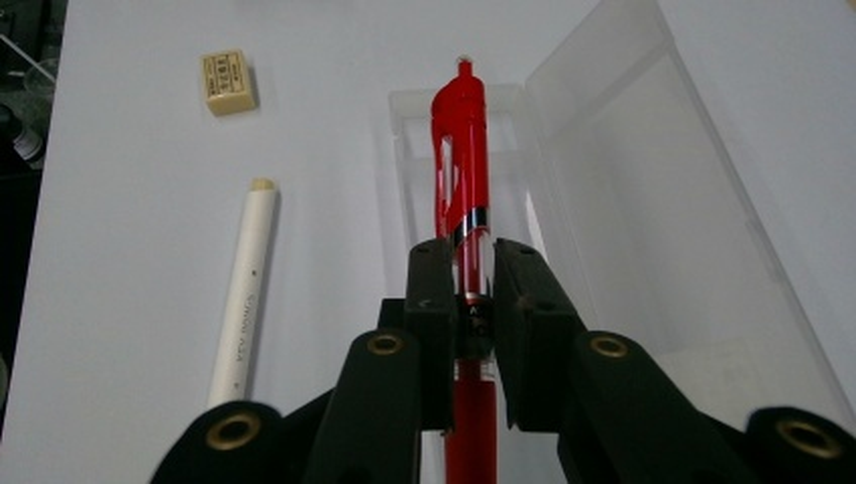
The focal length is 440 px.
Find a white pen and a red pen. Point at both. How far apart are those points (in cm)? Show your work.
White pen: pixel (231, 378), depth ≈ 17.4 cm
Red pen: pixel (459, 117), depth ≈ 10.7 cm
Difference in the image plane ≈ 12.1 cm
Depth difference = 17.4 − 10.7 = 6.7 cm
Total distance = √(difference in the image plane² + depth difference²) = √(12.1² + 6.7²) = 13.8 cm
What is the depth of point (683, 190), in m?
0.15
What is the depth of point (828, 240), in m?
0.23
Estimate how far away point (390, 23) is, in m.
0.27
